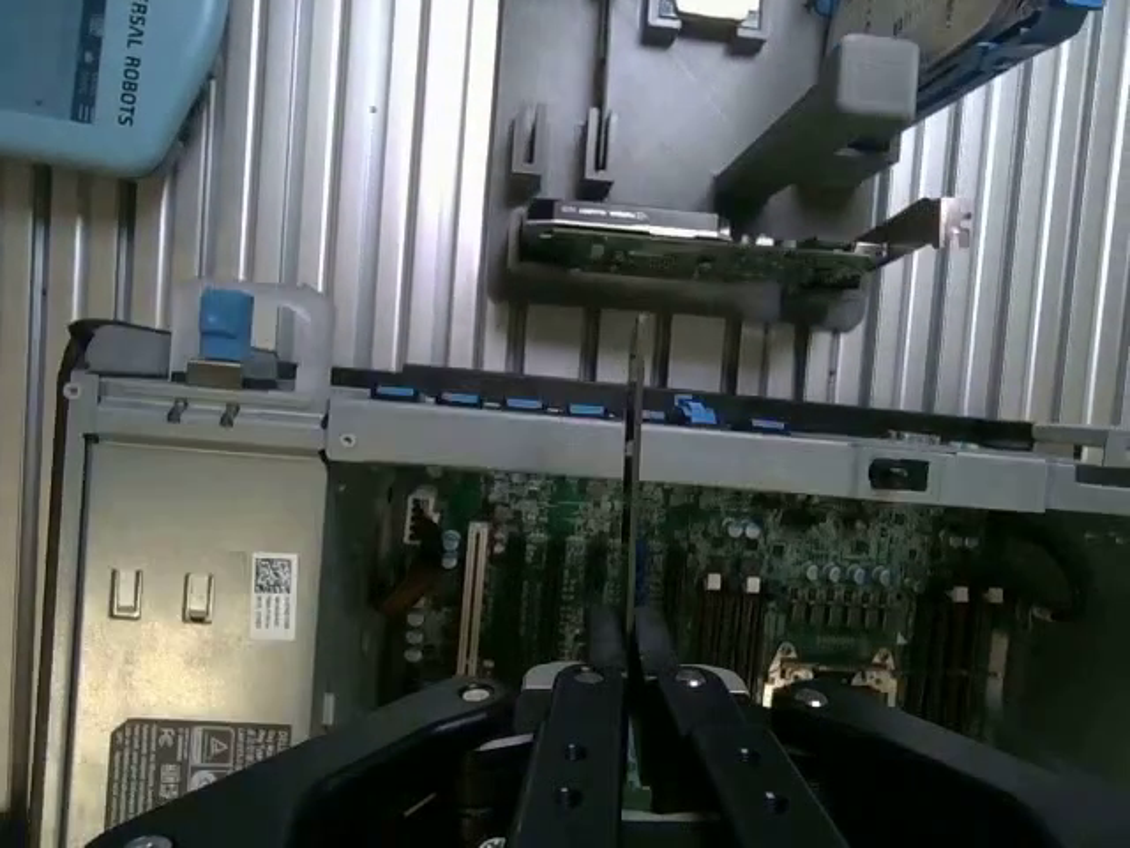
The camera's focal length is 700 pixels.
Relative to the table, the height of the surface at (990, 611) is 23 millimetres.
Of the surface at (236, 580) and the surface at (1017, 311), the surface at (1017, 311) is lower.
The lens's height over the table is 372 millimetres.
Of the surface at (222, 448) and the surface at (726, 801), the surface at (726, 801) is higher.
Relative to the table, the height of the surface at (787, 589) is 18 millimetres.
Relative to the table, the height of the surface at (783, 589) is 19 millimetres.
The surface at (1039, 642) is 47 millimetres above the table.
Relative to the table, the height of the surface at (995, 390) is 0 millimetres.
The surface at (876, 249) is 86 millimetres above the table.
